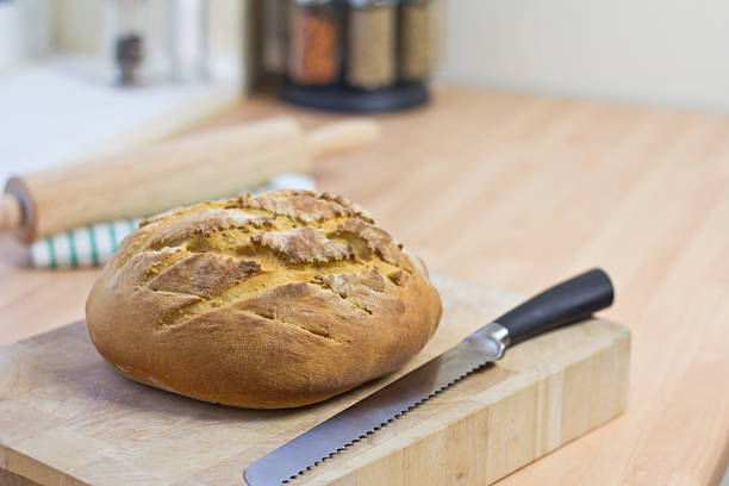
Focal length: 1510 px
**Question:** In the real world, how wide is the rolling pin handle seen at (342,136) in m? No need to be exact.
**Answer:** 0.03 m

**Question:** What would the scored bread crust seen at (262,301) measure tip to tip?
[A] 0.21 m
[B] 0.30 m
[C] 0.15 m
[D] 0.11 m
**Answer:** A

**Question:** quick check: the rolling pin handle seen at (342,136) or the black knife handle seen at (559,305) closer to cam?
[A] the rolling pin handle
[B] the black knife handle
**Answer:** B

